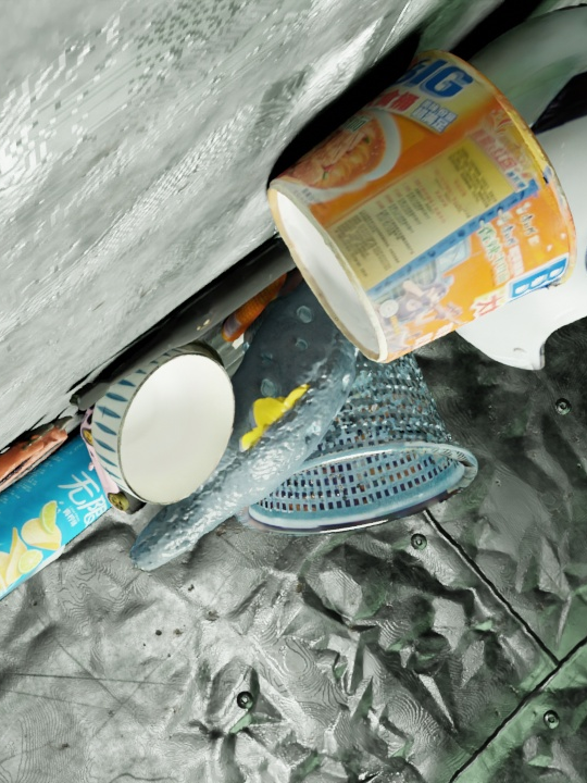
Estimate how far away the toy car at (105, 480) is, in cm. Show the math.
Edge pixels: (84, 413), (138, 511)
Real size ≈ 9.1 cm
Size in the image = √((138 − 84)² + (511 − 413)²) = 112 px
Focal length ≈ 1000 px
Depth = focal length × real size ÷ size in the image = 1000 × 9.1 ÷ 112 = 81.2 cm
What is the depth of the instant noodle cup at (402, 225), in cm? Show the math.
Edge pixels: (310, 288), (534, 135)
Real size ≈ 15.2 cm
Size in the image = √((534 − 310)² + (288 − 135)²) = 271 px
Depth = focal length × real size ÷ size in the image = 1000 × 15.2 ÷ 271 = 56.1 cm
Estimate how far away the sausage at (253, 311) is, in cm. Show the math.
Edge pixels: (286, 273), (226, 341)
Real size ≈ 8.5 cm
Size in the image = √((286 − 226)² + (341 − 273)²) = 91 px
Depth = focal length × real size ÷ size in the image = 1000 × 8.5 ÷ 91 = 93.4 cm
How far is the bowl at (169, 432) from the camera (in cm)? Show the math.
Edge pixels: (165, 350), (165, 505)
Real size ≈ 11.6 cm
Size in the image = 505 − 350 = 155 px
Depth = focal length × real size ÷ size in the image = 1000 × 11.6 ÷ 155 = 74.8 cm
